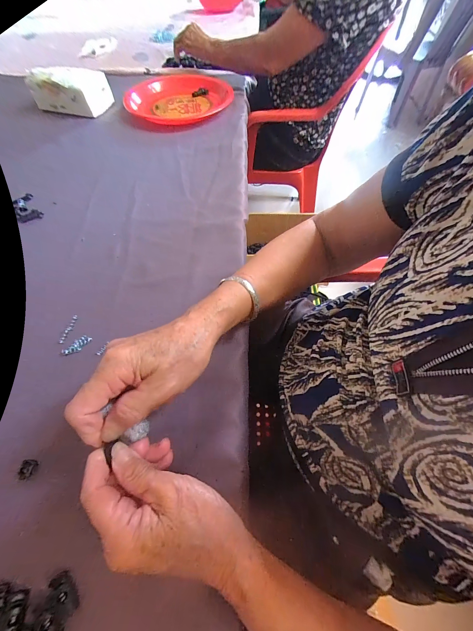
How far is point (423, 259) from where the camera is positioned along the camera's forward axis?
0.199 metres

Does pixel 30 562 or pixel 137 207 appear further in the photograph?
pixel 137 207

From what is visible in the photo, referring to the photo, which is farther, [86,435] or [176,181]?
[176,181]

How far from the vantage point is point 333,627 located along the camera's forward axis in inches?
6.54

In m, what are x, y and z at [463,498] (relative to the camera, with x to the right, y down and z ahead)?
(0.129, 0.104, 0.143)

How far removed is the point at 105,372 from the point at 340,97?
2.740ft

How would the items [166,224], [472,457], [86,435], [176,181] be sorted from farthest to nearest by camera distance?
[176,181] > [166,224] > [86,435] > [472,457]

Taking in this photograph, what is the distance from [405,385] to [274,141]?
0.799m

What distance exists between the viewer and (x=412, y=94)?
5.449 ft

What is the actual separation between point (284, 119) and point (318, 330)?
670 mm

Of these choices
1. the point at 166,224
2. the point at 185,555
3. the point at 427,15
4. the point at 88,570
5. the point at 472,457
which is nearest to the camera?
the point at 472,457

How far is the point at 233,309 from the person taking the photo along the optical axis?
0.794ft

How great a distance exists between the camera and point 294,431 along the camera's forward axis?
0.894 feet

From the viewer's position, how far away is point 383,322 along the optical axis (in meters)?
0.223

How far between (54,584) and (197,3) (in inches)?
73.88

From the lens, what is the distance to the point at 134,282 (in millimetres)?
357

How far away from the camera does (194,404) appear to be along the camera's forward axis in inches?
10.45

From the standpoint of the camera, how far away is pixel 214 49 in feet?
2.208

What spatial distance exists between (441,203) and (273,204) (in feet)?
4.047

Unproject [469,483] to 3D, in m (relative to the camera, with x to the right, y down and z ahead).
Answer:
(0.129, 0.094, 0.140)

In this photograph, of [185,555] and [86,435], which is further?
[86,435]

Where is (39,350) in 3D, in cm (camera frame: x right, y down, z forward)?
(-23.6, 4.2, 30.2)

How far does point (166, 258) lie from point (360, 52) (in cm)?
72.1
